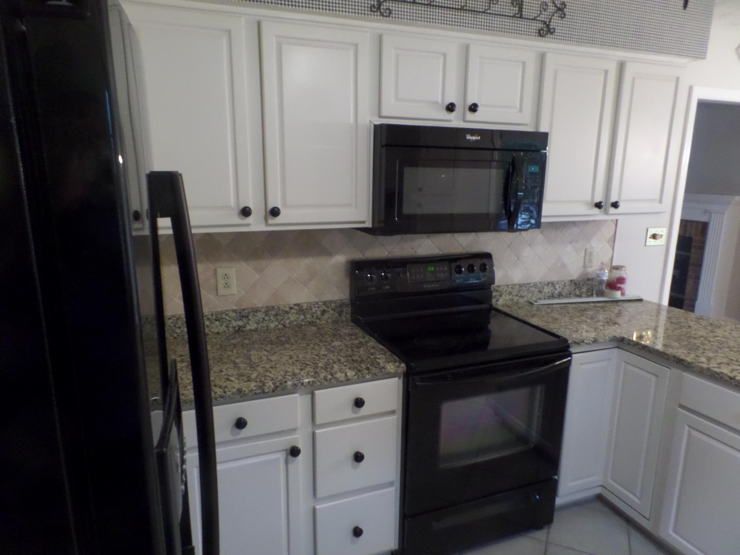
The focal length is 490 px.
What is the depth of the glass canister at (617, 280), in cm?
292.5
